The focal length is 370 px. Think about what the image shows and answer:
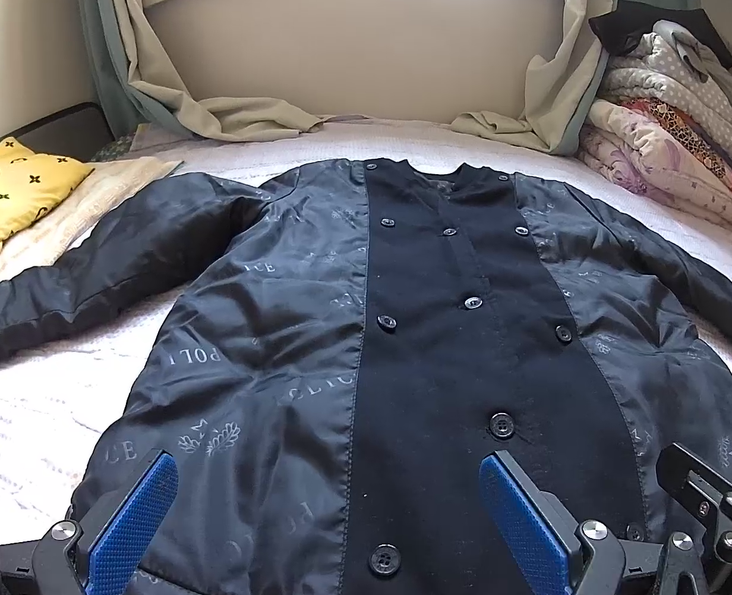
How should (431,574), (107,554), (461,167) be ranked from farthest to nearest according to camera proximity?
(461,167)
(431,574)
(107,554)

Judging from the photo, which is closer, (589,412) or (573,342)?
(589,412)

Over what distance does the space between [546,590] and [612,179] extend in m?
0.89

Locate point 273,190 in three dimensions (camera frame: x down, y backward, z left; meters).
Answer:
(-0.137, -0.439, 0.113)

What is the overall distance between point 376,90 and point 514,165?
0.48 meters

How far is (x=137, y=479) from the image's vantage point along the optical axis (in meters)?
0.08

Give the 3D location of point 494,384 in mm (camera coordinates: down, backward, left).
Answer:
(50, -206, -78)

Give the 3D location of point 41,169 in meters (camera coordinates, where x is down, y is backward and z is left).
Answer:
(-0.306, -0.504, 0.654)

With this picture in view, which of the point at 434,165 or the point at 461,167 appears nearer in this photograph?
the point at 461,167

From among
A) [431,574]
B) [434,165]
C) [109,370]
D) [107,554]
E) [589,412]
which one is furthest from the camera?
[434,165]

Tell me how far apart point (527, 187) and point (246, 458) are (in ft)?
1.52

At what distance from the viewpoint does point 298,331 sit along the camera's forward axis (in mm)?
245

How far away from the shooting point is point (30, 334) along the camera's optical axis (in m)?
0.24

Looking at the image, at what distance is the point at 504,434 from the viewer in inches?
6.93

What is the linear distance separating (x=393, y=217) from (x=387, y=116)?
71.6 cm

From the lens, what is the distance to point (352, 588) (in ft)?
0.39

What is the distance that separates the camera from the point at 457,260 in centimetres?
33.2

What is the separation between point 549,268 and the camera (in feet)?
1.06

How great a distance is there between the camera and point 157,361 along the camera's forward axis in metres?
0.20

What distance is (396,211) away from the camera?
1.373ft

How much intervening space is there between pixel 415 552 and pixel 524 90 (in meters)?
1.14

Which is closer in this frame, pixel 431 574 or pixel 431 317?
pixel 431 574

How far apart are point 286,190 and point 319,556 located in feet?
1.30
